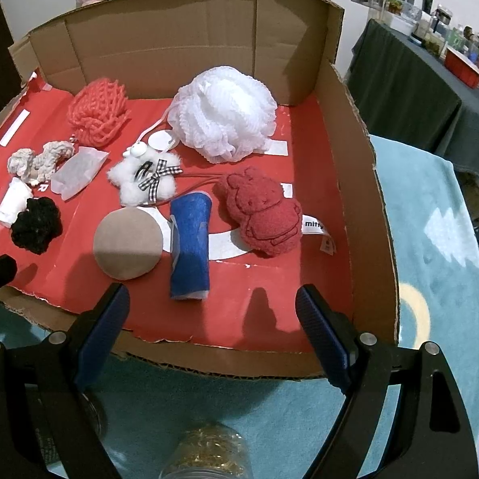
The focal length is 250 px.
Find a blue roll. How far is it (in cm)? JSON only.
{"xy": [189, 252], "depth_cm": 15.5}
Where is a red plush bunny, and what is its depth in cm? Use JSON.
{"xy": [261, 215], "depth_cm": 15.2}
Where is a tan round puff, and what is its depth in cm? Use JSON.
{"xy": [127, 243], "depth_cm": 16.7}
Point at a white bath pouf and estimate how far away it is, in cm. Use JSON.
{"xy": [225, 112], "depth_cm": 17.4}
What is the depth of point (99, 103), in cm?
20.5
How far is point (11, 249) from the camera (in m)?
0.177
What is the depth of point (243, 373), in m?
0.097
